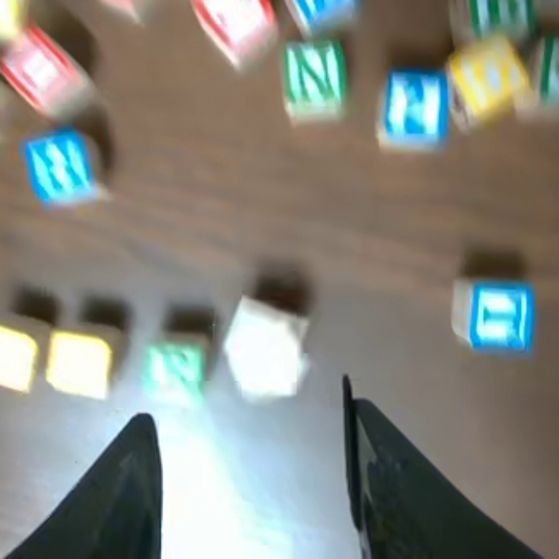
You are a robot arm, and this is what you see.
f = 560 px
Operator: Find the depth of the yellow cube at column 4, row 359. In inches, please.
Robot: 11.9 inches from the camera.
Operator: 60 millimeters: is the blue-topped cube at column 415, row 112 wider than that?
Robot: no
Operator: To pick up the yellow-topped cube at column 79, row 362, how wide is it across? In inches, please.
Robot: About 1.3 inches, judging by the image.
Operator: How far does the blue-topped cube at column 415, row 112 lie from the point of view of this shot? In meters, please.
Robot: About 0.275 meters from the camera.
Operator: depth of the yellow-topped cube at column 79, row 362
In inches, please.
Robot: About 11.7 inches.
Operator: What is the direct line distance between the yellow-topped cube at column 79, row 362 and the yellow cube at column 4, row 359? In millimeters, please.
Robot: I get 42 millimeters.
